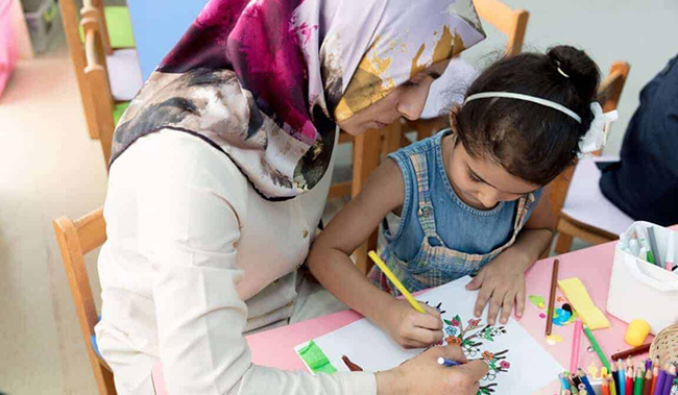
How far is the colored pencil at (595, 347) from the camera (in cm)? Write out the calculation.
Edges: (583, 324), (610, 370)
True span parallel to the image plane ≈ 8.2 cm
Apparent span = √((610 − 583)² + (370 − 324)²) = 53 px
Focal length ≈ 620 px
Distance from the camera = focal length × true span / apparent span = 620 × 8.2 / 53 = 95.9 cm
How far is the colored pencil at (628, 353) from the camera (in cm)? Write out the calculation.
Edges: (611, 359), (650, 347)
True span parallel to the image plane ≈ 6.2 cm
Apparent span = √((650 − 611)² + (359 − 347)²) = 41 px
Distance from the camera = focal length × true span / apparent span = 620 × 6.2 / 41 = 93.8 cm
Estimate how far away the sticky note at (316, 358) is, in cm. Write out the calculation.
Edges: (306, 342), (330, 373)
True span parallel to the image plane ≈ 5.8 cm
Apparent span = √((330 − 306)² + (373 − 342)²) = 39 px
Distance from the camera = focal length × true span / apparent span = 620 × 5.8 / 39 = 92.2 cm
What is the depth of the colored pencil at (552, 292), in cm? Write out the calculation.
Edges: (556, 258), (547, 336)
True span parallel to the image plane ≈ 13.2 cm
Apparent span = √((556 − 547)² + (336 − 258)²) = 79 px
Distance from the camera = focal length × true span / apparent span = 620 × 13.2 / 79 = 103.6 cm
